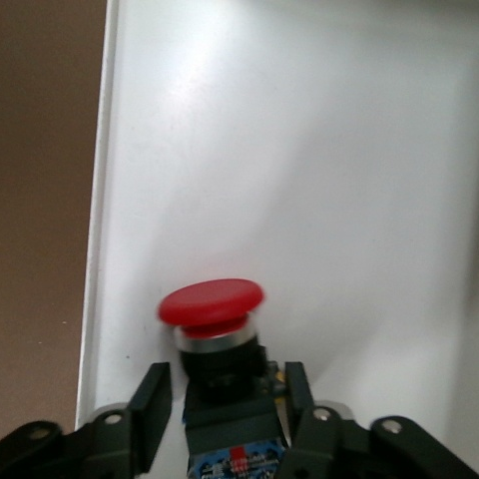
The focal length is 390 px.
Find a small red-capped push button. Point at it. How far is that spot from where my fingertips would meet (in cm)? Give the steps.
Where the fingertips would meet: pixel (226, 381), depth ≈ 16.4 cm
Small red-capped push button: pixel (211, 308), depth ≈ 14.0 cm
Forward = object depth - fingertip depth = 14.0 - 16.4 = -2.4 cm
Right of the fingertips ≈ -0.4 cm
Down from the fingertips ≈ -3.5 cm
Distance = √(forward² + right² + down²) = √((-2.4)² + (-0.4)² + (-3.5)²) = 4.3 cm
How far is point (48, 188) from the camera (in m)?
0.291
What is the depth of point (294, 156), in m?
0.159
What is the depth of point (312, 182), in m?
0.162
